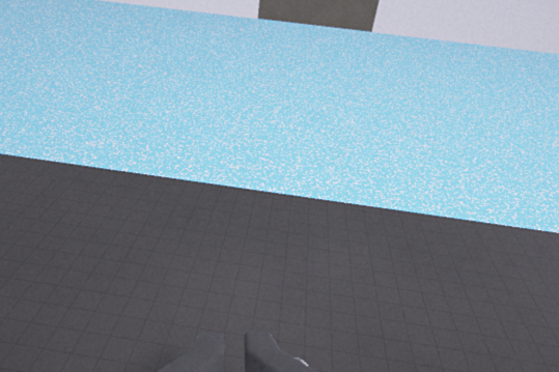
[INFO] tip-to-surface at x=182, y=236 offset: Left by 3.0 cm / up by 2.9 cm / forward by 10.3 cm.
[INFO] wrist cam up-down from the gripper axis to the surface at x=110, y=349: Down by 1.2 cm.
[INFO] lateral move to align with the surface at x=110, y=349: Left by 5.2 cm.
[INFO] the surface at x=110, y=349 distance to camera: 18.3 cm.
